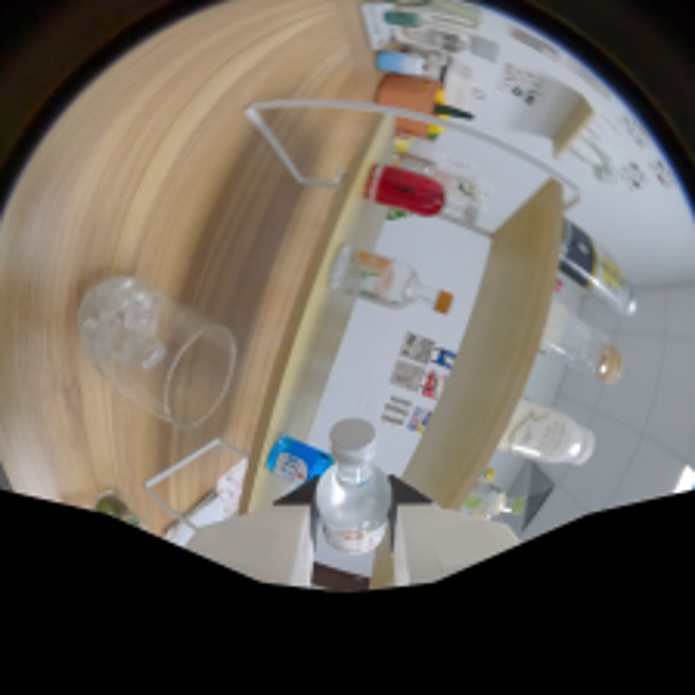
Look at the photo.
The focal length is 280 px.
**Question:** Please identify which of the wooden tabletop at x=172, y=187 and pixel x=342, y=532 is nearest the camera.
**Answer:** Closer: pixel x=342, y=532

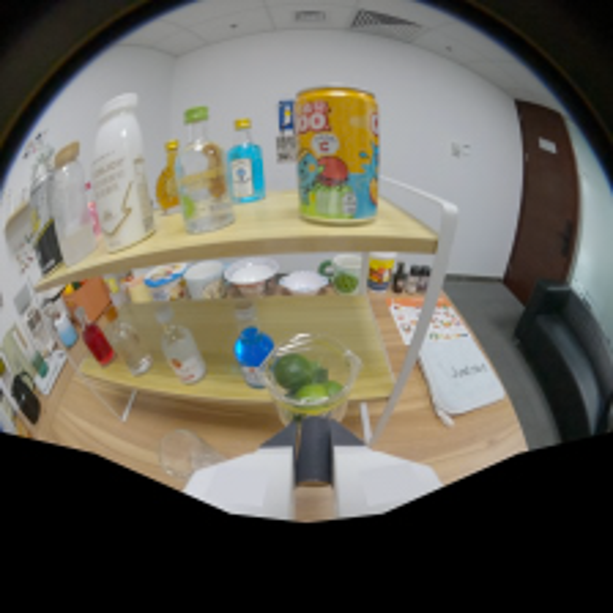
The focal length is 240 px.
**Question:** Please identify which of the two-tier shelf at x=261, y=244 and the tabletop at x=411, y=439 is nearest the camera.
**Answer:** Closer: the two-tier shelf

